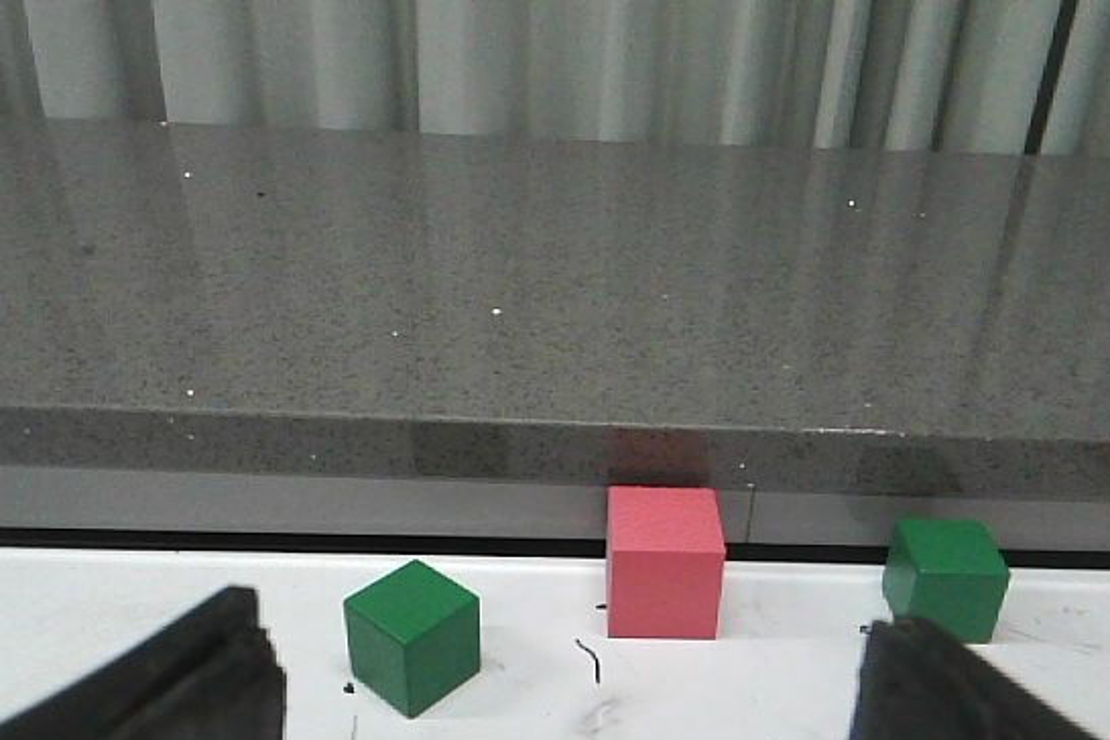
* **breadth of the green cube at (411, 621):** 72 mm.
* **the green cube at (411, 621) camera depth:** 473 mm.
